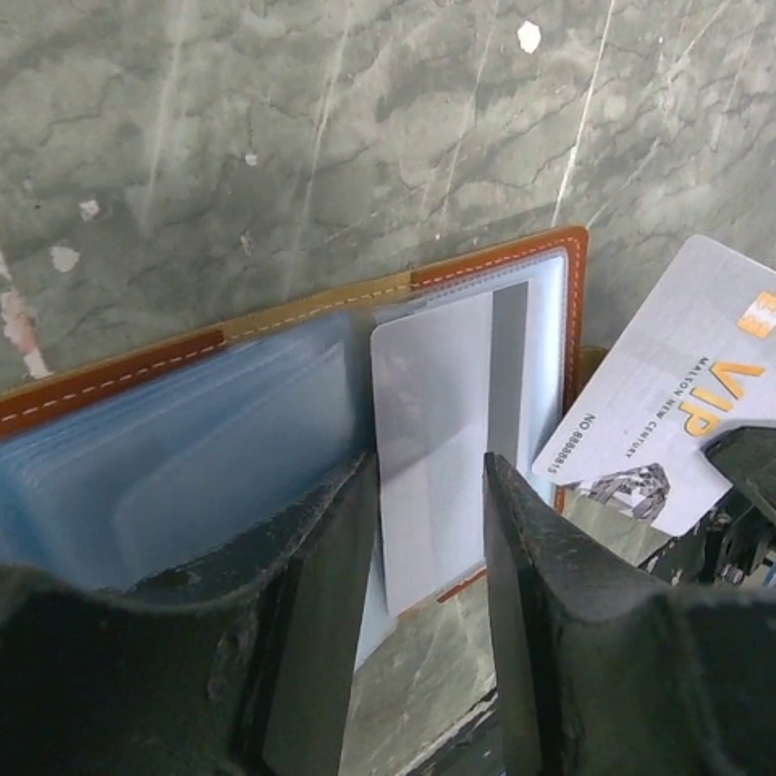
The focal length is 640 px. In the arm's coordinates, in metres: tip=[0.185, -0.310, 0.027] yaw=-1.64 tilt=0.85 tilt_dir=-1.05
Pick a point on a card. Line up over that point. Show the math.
Card: pixel (729, 346)
Where the gripper would land: (411, 445)
Offset right in the image ≈ 0.066 m
Offset up in the image ≈ 0.023 m
Image right, in the arm's axes = (cos(yaw), sin(yaw)) = (cos(-1.64), sin(-1.64)) = (-0.069, -0.998)
Image up, in the arm's axes = (-sin(yaw), cos(yaw)) = (0.998, -0.069)
Move = offset right × image right + offset up × image up = 0.066 × (-0.069, -0.998) + 0.023 × (0.998, -0.069) = (0.018, -0.067) m
Goal = tip + move = (0.185, -0.310) + (0.018, -0.067) = (0.203, -0.377) m
Length of the move = √(0.018² + (-0.067)²) = 0.069 m
Lined up before the move (within 0.02 m)? 0.069 ≥ 0.02, so no
